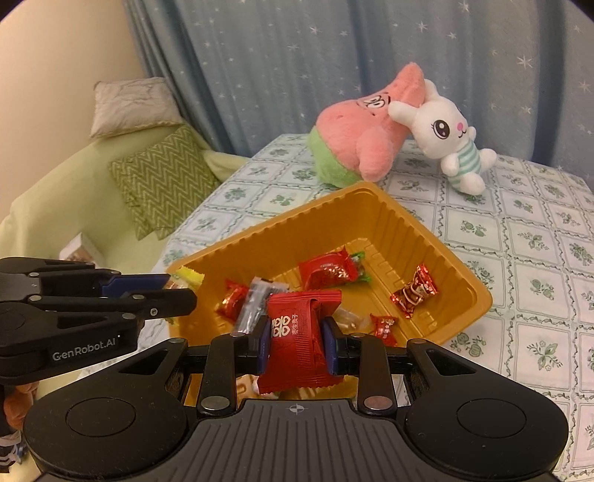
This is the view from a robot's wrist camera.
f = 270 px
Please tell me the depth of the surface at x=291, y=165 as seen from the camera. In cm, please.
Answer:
~54.2 cm
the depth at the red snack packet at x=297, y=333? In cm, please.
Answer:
~12.6 cm
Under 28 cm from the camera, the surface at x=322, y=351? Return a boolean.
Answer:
true
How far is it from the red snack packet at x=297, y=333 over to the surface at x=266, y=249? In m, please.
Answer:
~0.205 m
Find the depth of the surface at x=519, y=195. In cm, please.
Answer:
~35.7 cm
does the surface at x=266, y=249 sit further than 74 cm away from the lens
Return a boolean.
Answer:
false
